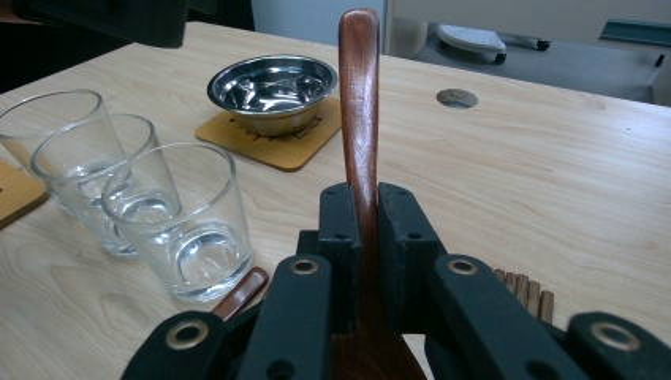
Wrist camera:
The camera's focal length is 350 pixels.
Edge to edge, the steel bowl spans 11.7 centimeters.
Taking depth into account, the steel bowl @ <271, 89> and the wooden coaster @ <285, 152> are 9.4 centimeters apart.
The depth of the wooden coaster @ <285, 152> is 34.3 centimeters.
The picture puts the steel bowl at a depth of 39.1 centimeters.
